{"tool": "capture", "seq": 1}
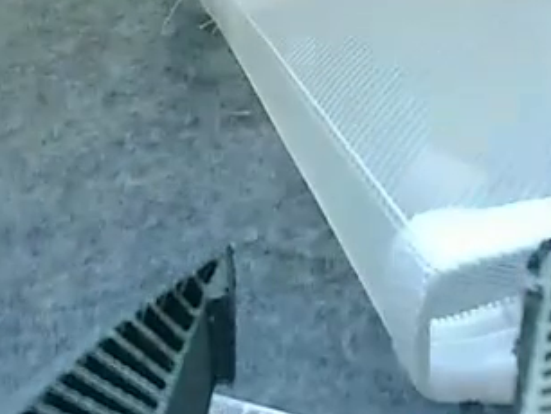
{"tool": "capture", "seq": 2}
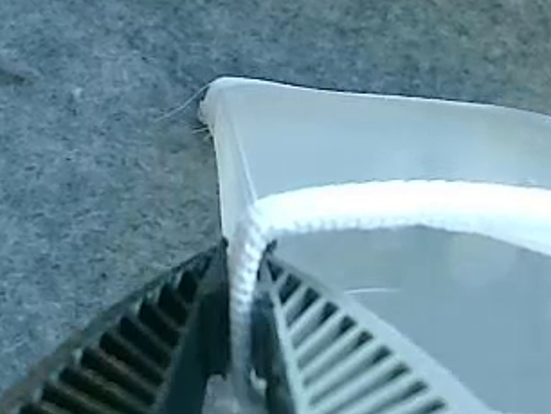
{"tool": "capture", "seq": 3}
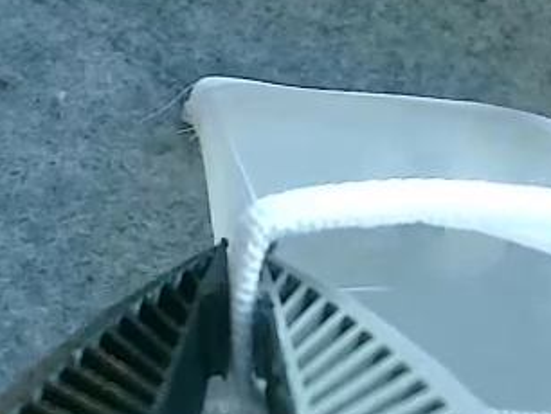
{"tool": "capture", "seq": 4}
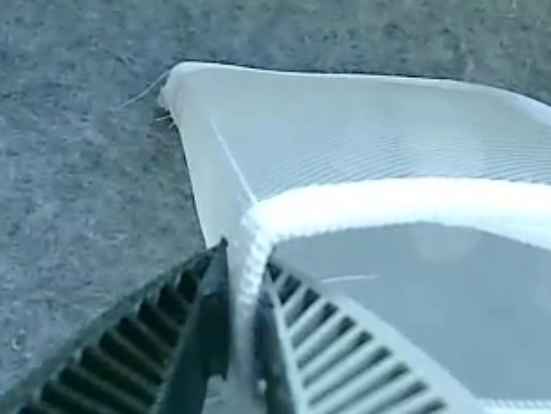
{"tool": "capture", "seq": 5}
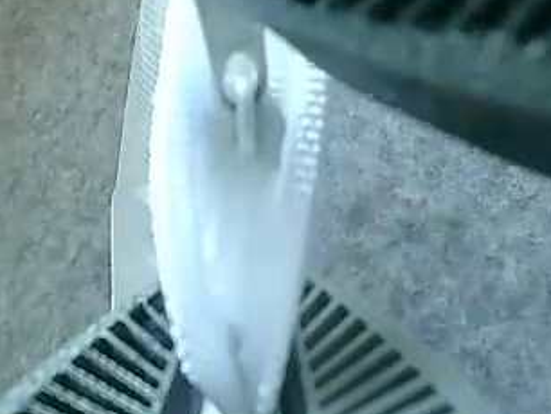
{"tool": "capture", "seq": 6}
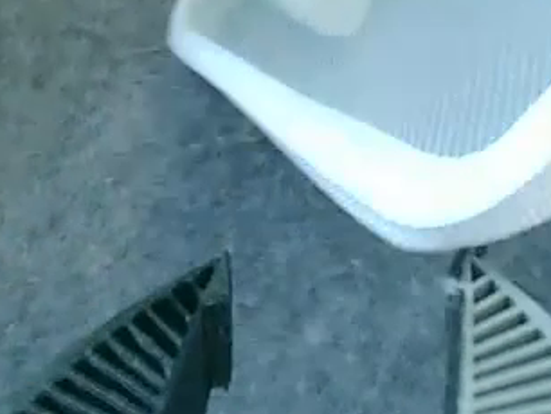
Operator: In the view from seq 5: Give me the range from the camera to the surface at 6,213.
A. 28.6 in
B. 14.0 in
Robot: B. 14.0 in
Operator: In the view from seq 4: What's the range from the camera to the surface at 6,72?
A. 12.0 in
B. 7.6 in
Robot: A. 12.0 in
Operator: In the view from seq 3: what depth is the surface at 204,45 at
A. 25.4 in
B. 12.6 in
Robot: B. 12.6 in
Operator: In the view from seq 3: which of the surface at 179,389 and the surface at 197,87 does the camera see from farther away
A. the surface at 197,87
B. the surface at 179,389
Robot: A. the surface at 197,87
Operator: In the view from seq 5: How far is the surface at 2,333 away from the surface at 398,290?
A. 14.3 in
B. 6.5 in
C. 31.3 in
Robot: B. 6.5 in
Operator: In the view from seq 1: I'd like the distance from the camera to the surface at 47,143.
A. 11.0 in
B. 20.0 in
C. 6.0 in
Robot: A. 11.0 in
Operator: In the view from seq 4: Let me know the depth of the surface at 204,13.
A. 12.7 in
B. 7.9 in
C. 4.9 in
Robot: A. 12.7 in
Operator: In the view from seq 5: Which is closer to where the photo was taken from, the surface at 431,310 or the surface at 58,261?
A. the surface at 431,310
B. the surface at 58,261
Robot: A. the surface at 431,310
